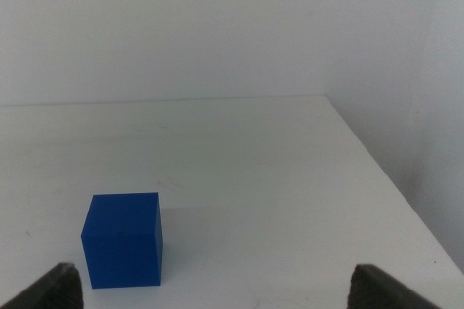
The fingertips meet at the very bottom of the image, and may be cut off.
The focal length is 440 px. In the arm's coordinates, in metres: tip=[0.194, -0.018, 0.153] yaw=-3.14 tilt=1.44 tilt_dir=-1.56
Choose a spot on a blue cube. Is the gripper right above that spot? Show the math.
Blue cube: at (123, 240)
Spot straight below the gripper: below the image
Error right in the image ≈ -0.057 m
Error up in the image ≈ 0.153 m
Image right, in the arm's axes = (cos(yaw), sin(yaw)) = (cos(-3.14), sin(-3.14)) = (-1.000, -0.002)
Image up, in the arm's axes = (-sin(yaw), cos(yaw)) = (0.002, -1.000)
Move = error right * image right + error up * image up = -0.057 * (-1.000, -0.002) + 0.153 * (0.002, -1.000) = (0.057, -0.153) m
Goal = tip + move = (0.194, -0.018) + (0.057, -0.153) = (0.251, -0.171) m
Distance to move = sqrt(0.057^2 + (-0.153)^2) = 0.163 m
Lined up (within 0.02 m)? 0.163 >= 0.02, so no
